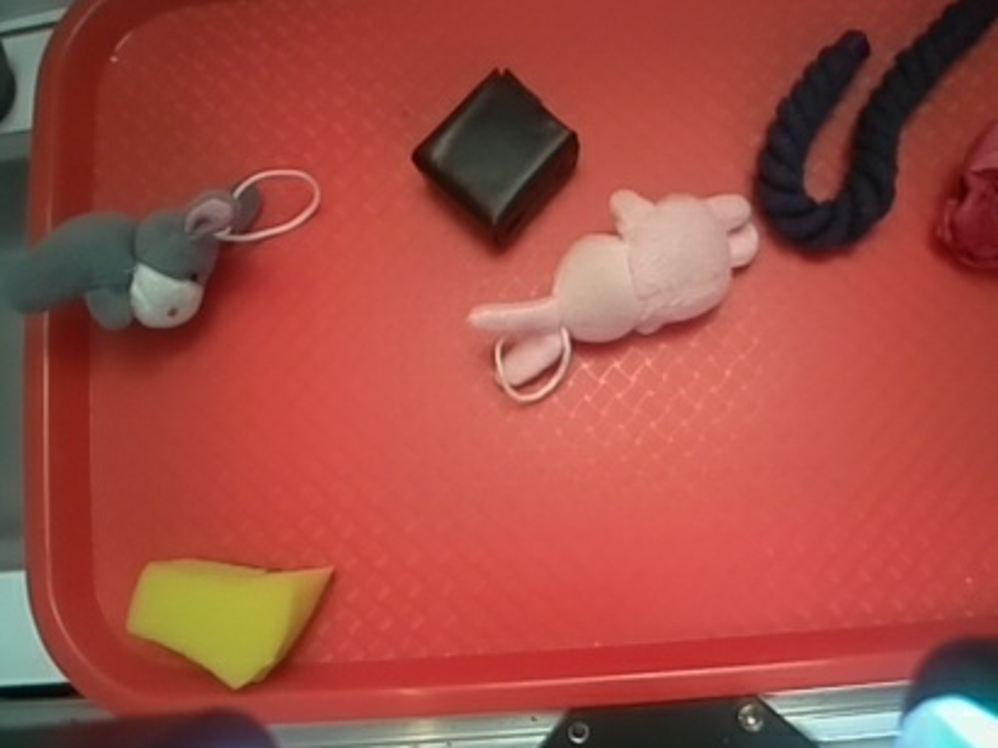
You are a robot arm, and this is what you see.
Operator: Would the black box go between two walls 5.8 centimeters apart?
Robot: yes
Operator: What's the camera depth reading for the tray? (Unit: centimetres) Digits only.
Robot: 29.7
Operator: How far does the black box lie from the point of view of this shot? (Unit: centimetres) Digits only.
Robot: 28.2
